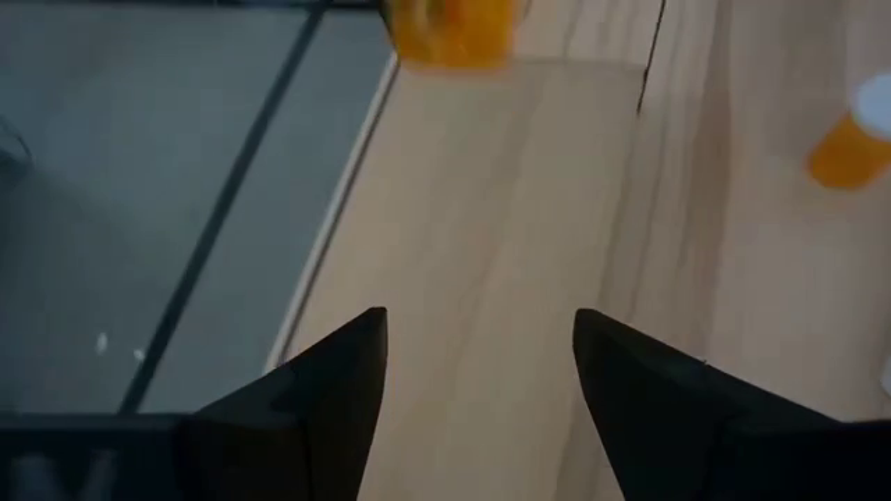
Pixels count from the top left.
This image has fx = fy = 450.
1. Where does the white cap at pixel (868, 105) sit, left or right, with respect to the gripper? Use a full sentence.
The white cap at pixel (868, 105) is positioned to the gripper's right.
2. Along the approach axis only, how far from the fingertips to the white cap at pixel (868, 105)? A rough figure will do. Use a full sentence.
Along the gripper's pointing direction, the white cap at pixel (868, 105) lies ahead of the fingertips by 0.18 m.
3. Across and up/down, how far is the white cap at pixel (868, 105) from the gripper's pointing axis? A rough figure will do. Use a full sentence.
To center the white cap at pixel (868, 105) on the tool axis, the gripper moves 0.23 m right and 0.05 m up.
